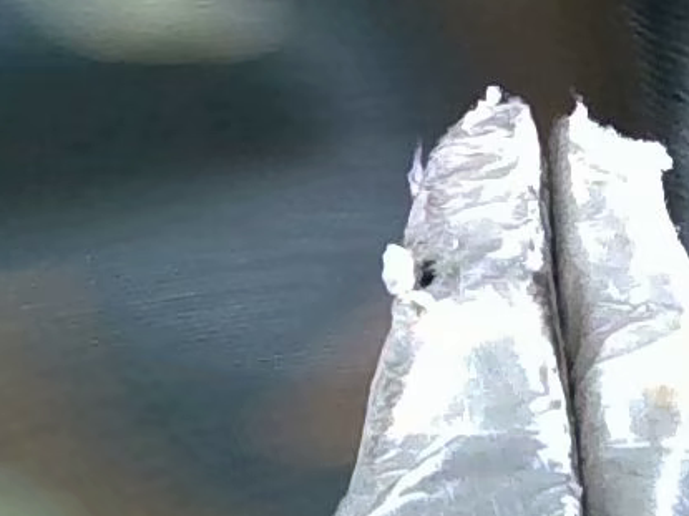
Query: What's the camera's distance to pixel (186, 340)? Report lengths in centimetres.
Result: 35.8
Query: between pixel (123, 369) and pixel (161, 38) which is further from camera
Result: pixel (123, 369)
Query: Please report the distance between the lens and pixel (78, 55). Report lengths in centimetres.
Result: 30.9
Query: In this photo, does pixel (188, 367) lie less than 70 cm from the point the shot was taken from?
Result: yes
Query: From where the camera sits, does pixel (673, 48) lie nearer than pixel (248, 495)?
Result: yes
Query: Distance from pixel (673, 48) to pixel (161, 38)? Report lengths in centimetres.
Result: 14.2
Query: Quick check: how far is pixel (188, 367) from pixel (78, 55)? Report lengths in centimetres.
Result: 11.2
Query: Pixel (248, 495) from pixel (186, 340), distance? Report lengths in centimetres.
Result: 7.0
